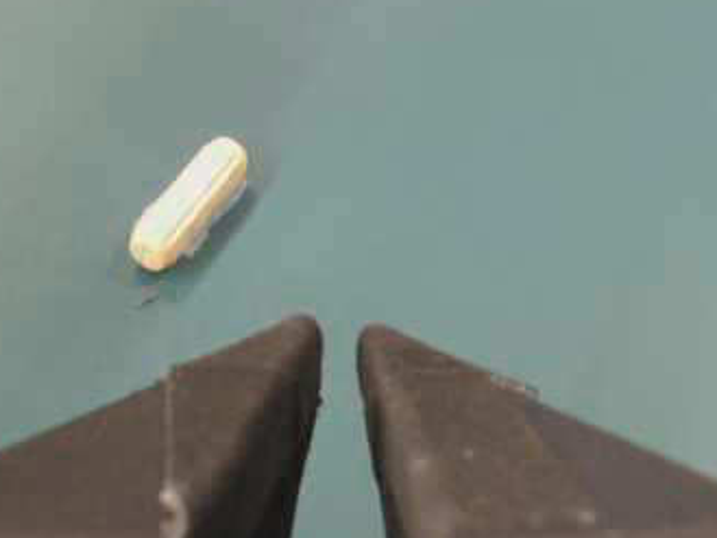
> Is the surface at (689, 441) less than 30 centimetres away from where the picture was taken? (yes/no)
Yes.
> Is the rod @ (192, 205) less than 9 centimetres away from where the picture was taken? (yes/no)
No.
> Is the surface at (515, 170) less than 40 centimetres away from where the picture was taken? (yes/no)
Yes.
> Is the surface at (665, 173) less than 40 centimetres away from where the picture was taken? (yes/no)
Yes.
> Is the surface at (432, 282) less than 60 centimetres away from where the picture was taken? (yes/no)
Yes.
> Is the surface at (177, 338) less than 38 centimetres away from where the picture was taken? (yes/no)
Yes.
